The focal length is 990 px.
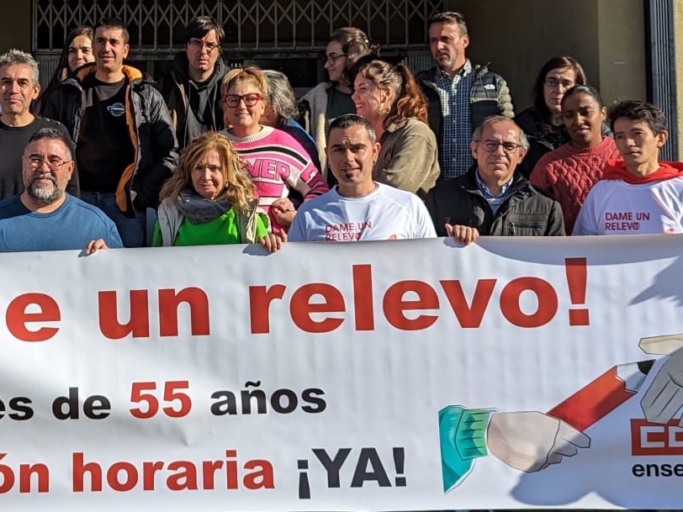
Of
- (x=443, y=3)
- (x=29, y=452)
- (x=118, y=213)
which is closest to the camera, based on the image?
(x=29, y=452)

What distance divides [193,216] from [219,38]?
1440 millimetres

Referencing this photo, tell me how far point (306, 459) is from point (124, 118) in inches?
77.0

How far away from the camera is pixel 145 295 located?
3559mm

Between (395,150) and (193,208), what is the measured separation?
103cm

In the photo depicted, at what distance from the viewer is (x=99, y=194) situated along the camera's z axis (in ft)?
15.1

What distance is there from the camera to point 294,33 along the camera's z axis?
8522 mm

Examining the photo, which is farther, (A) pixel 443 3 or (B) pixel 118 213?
(A) pixel 443 3

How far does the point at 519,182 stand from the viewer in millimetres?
4059

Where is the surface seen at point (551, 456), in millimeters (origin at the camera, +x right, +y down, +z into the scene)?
(740, 713, 3546)

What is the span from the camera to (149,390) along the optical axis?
3509 millimetres

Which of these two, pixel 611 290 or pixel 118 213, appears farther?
pixel 118 213

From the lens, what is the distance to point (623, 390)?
141 inches

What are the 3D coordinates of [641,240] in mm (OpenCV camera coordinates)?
(1078, -56, 3650)

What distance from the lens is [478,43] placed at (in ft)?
25.8

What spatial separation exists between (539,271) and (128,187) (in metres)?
1.96

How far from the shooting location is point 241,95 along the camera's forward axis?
416 cm

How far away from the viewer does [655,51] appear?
4.90 m

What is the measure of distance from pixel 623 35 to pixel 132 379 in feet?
10.0

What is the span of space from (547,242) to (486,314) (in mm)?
345

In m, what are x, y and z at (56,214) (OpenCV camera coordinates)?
(-1.08, -0.16, 3.69)

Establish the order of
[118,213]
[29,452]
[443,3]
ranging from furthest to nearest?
1. [443,3]
2. [118,213]
3. [29,452]

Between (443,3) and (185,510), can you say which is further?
(443,3)
